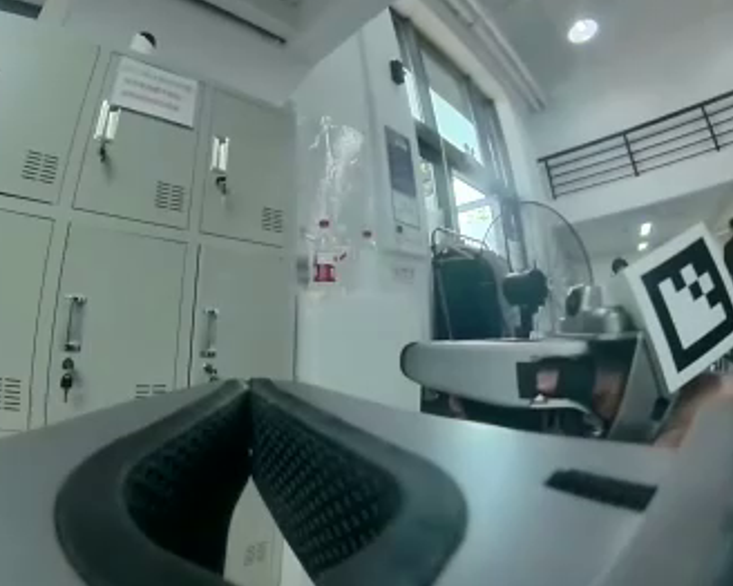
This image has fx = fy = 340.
Which of these is closer to the viewer: the spot at (398,329) or the lockers at (74,262)?

lockers at (74,262)

